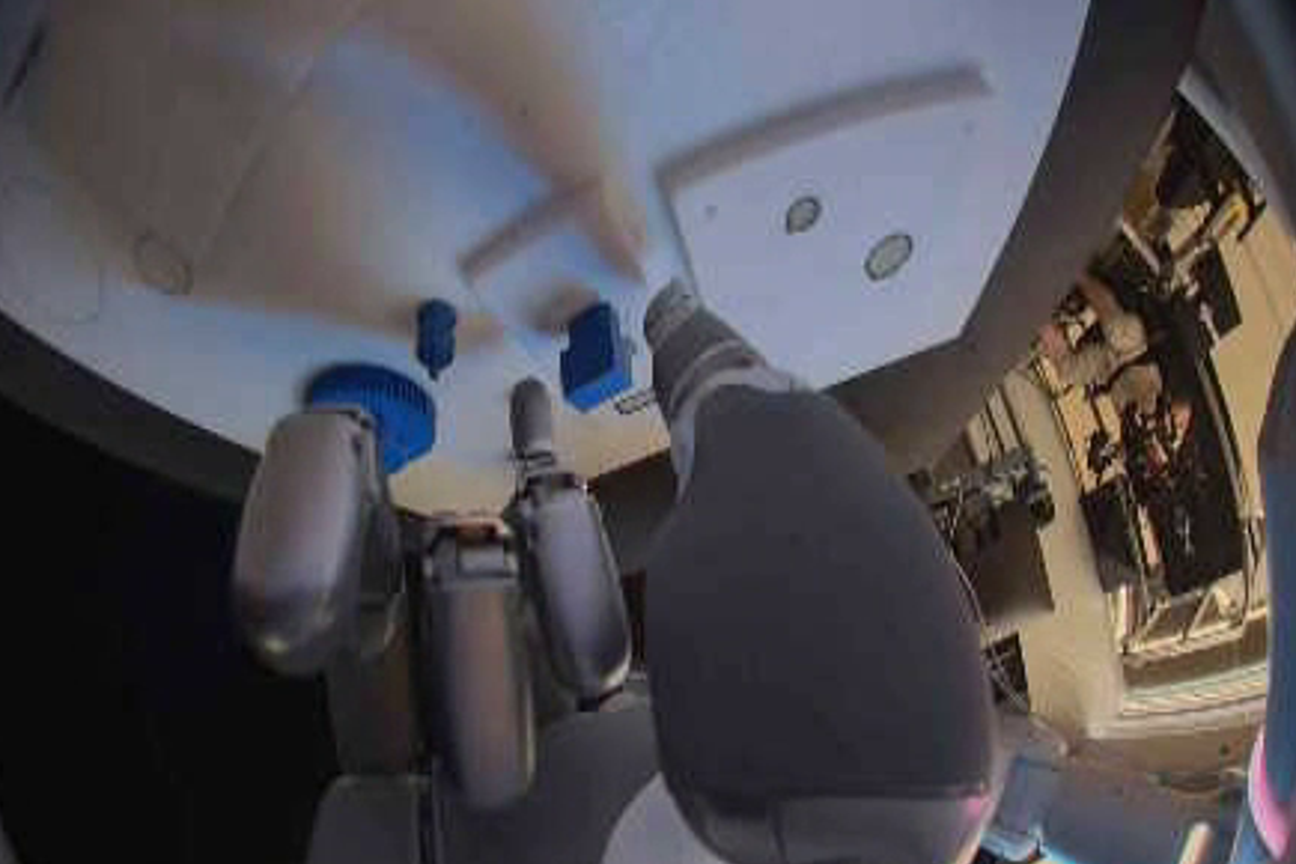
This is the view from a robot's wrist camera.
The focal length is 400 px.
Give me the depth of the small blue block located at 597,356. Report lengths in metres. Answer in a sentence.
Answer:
Measured from the camera, the small blue block located at 597,356 is 0.130 metres away.
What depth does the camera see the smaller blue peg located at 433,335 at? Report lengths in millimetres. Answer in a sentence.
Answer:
The smaller blue peg located at 433,335 has a depth from the camera of 124 millimetres.
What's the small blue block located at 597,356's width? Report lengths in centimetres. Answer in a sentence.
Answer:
Measured across, the small blue block located at 597,356 comes to 2.4 centimetres.
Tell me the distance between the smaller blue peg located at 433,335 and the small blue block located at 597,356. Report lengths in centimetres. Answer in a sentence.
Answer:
The vector from the smaller blue peg located at 433,335 to the small blue block located at 597,356 has a length of 5.7 centimetres.
